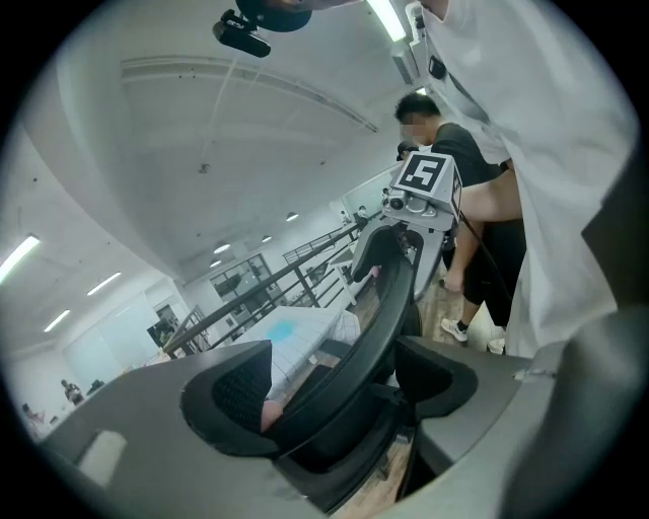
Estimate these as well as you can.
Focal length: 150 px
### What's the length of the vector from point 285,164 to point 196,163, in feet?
7.1 ft

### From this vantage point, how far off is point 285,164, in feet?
11.6 ft

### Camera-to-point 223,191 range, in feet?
10.2 ft

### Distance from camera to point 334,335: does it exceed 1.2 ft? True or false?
true

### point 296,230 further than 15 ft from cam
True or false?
true

